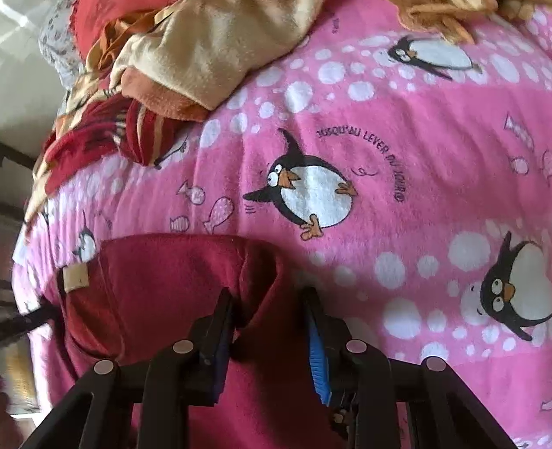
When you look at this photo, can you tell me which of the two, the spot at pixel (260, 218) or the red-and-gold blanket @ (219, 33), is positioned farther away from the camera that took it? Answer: As for the spot at pixel (260, 218) and the red-and-gold blanket @ (219, 33), the farther away is the red-and-gold blanket @ (219, 33).
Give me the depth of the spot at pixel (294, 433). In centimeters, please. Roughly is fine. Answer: From the viewpoint of this photo, the spot at pixel (294, 433) is 10 centimeters away.
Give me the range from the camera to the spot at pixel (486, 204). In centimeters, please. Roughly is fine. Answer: The distance from the camera to the spot at pixel (486, 204) is 8 centimeters.
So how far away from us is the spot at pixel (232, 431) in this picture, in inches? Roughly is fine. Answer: The camera is separated from the spot at pixel (232, 431) by 4 inches.
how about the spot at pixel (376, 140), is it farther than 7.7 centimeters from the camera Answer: Yes.
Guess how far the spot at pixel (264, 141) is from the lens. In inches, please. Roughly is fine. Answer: The camera sees the spot at pixel (264, 141) at a depth of 5 inches.
